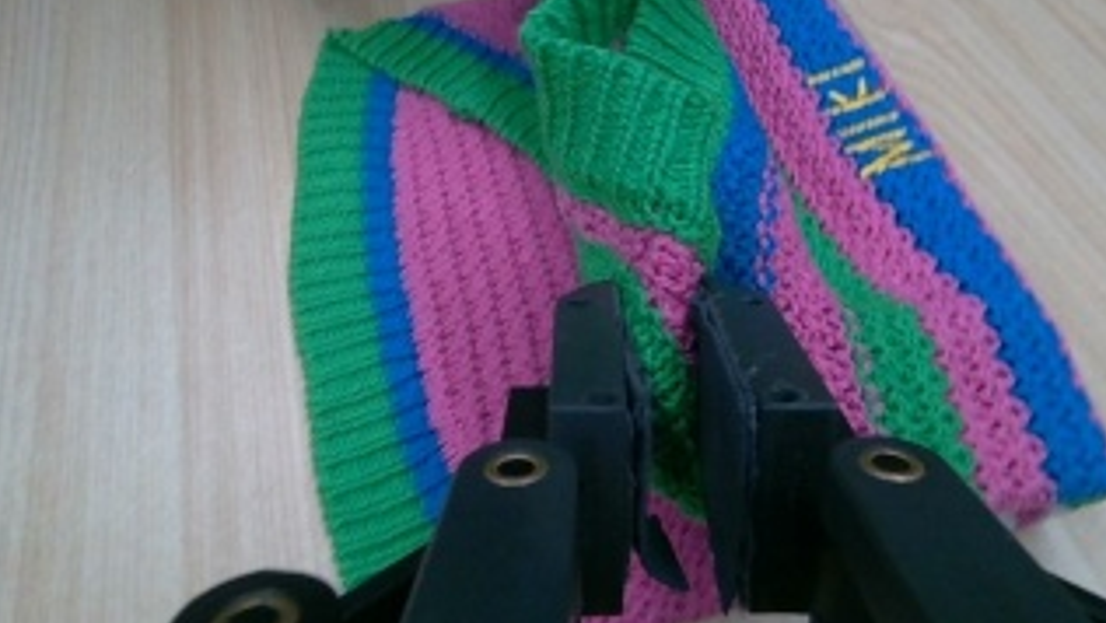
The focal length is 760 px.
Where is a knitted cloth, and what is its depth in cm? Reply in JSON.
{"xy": [638, 124], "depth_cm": 12.0}
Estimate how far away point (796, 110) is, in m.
0.165
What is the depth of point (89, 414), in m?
0.152
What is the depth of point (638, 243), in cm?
11.8
